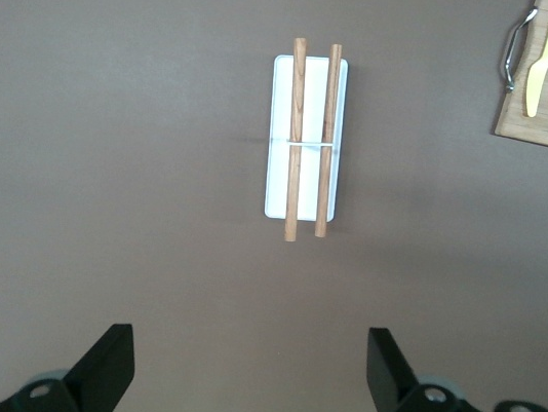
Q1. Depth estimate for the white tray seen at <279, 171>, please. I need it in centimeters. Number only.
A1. 58.2

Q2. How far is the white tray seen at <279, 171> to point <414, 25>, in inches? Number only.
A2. 11.1

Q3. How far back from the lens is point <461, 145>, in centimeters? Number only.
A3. 58.5

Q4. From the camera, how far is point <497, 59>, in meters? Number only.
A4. 0.561

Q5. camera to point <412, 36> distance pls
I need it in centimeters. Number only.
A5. 56.0

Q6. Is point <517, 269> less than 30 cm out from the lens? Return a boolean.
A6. false

